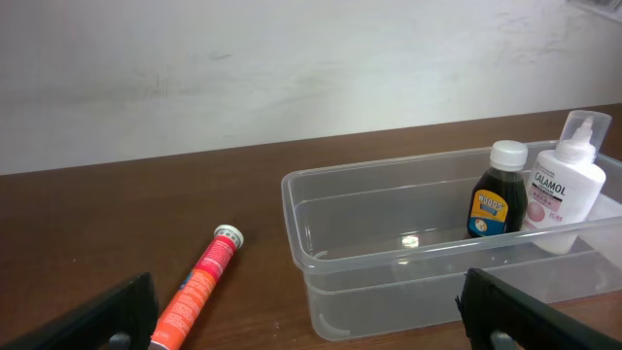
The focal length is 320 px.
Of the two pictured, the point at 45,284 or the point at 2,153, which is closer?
the point at 45,284

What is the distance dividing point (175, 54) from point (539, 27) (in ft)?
2.288

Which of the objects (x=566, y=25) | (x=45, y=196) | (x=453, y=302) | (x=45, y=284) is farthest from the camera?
(x=566, y=25)

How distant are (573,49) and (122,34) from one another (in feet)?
2.851

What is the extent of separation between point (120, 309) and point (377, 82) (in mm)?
606

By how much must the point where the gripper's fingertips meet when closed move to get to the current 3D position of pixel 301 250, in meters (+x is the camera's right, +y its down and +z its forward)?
(-0.006, 0.017, 0.123)

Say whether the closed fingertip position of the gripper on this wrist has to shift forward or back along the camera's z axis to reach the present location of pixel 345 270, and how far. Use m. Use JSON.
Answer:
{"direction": "forward", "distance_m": 0.113}

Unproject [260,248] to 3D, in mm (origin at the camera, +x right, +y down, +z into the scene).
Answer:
(-60, 84, 368)

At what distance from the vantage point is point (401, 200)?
34.7 cm

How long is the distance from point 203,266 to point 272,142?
36.5cm

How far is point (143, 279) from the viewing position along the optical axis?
0.089 m

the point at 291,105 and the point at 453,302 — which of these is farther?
the point at 291,105

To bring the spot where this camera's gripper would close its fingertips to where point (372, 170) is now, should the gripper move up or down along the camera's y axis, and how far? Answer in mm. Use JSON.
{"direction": "up", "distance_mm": 40}

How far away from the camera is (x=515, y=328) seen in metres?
0.071

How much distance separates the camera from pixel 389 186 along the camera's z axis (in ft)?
1.100

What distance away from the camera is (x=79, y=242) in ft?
1.293

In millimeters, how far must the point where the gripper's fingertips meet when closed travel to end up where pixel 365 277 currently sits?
136

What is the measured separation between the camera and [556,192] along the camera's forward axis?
309 mm

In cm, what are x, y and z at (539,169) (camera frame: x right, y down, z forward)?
(23.7, -0.7, 32.5)

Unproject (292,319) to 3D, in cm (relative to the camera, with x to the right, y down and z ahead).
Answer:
(-1.8, 12.9, 28.3)

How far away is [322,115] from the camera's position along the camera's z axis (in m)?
0.628

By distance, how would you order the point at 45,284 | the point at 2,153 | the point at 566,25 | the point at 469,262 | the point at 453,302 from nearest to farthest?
the point at 469,262
the point at 453,302
the point at 45,284
the point at 2,153
the point at 566,25

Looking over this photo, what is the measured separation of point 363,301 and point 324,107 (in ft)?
1.471

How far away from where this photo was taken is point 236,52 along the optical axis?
1.803ft

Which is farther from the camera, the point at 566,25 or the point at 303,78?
the point at 566,25

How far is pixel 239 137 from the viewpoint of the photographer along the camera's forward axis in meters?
0.621

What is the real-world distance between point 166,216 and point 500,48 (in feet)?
2.243
